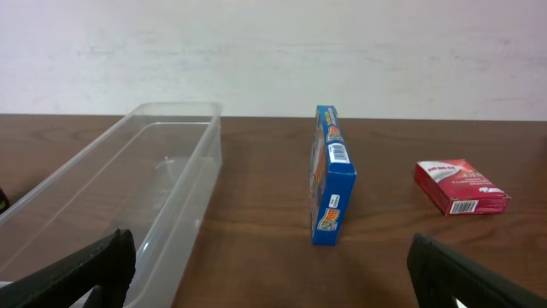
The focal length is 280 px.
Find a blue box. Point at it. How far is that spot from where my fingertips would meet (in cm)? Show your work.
Where the fingertips would meet: pixel (270, 254), depth ≈ 9.5 cm
Blue box: pixel (333, 174), depth ≈ 26.0 cm
Forward = object depth - fingertip depth = 26.0 - 9.5 = 16.5 cm
Right of the fingertips ≈ 5.9 cm
Down from the fingertips ≈ -1.4 cm
Total distance = √(forward² + right² + down²) = √(16.5² + 5.9² + (-1.4)²) = 17.6 cm
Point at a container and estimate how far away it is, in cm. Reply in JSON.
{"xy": [133, 185], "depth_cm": 40.0}
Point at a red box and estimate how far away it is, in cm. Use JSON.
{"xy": [464, 193], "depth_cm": 33.2}
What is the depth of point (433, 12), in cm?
49.5
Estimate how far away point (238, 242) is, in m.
0.317
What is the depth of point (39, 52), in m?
0.594
